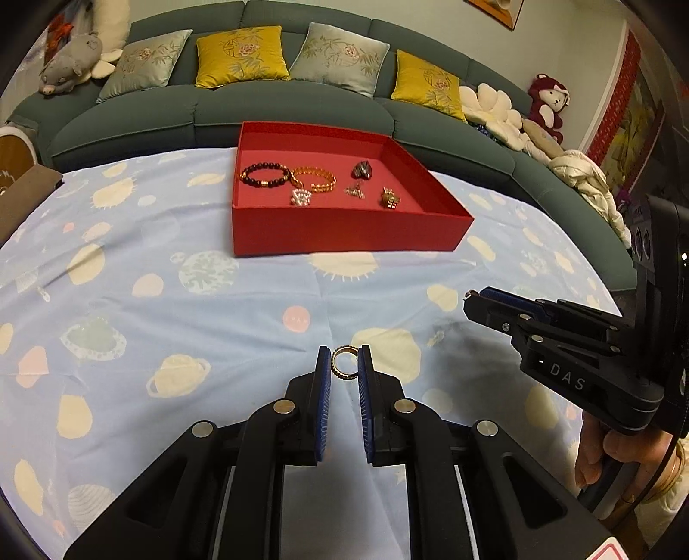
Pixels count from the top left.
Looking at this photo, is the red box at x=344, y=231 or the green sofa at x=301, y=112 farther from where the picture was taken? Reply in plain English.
Farther: the green sofa
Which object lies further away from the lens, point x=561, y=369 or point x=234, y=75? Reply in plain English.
Point x=234, y=75 sits farther back.
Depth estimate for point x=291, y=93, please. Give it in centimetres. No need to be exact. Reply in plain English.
About 75 centimeters.
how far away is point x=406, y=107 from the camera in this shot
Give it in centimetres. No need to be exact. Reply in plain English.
Roughly 94 centimeters.
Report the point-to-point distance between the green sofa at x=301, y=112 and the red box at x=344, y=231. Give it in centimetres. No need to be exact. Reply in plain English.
It's about 75 centimeters.
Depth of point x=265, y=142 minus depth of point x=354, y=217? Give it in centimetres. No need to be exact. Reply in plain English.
Point x=265, y=142 is farther by 13 centimeters.
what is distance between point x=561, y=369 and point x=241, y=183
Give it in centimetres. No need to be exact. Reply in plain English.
Around 33 centimeters, point to point.
